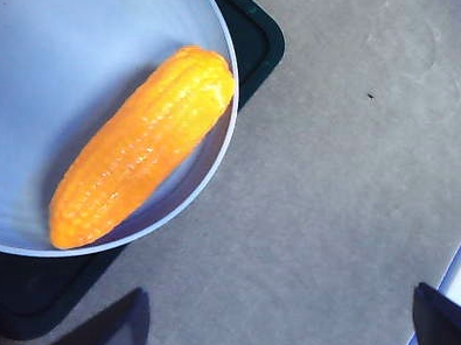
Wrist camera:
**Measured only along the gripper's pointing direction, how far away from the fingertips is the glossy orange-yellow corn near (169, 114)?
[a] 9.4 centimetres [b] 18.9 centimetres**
[b]

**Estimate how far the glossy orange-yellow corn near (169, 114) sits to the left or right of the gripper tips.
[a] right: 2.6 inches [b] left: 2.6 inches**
[b]

